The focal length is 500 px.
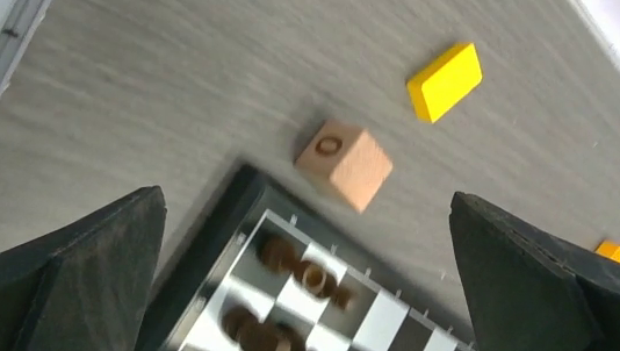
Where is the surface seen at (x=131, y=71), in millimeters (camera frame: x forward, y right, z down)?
(197, -71, -41)

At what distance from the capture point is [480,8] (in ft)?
1.02

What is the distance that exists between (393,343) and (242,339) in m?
0.12

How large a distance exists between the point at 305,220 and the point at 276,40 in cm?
8.7

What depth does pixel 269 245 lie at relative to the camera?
0.23 metres

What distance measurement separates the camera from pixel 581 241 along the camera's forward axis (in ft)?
1.52

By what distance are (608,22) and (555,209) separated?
0.16 meters

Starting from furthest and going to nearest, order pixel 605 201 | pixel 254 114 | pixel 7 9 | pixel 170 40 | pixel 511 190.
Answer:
pixel 605 201 → pixel 511 190 → pixel 254 114 → pixel 170 40 → pixel 7 9

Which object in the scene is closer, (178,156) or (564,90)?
(178,156)

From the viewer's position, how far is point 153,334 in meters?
0.21

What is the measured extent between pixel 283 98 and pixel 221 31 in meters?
0.04

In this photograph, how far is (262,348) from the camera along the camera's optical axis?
211 mm

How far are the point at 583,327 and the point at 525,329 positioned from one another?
0.072 feet

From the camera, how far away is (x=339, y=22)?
25.0 centimetres

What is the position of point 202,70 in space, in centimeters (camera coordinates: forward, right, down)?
(21.4, -4.6, -4.5)

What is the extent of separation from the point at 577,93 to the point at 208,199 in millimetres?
329

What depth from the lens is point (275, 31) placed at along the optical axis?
23.0cm

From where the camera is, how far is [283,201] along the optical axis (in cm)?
23.6

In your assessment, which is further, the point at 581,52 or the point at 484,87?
the point at 581,52

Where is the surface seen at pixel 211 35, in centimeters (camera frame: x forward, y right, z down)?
(21.2, -4.2, -6.0)

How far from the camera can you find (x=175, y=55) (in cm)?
20.5

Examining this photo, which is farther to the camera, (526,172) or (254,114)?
(526,172)

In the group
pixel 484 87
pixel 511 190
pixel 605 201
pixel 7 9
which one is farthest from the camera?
pixel 605 201
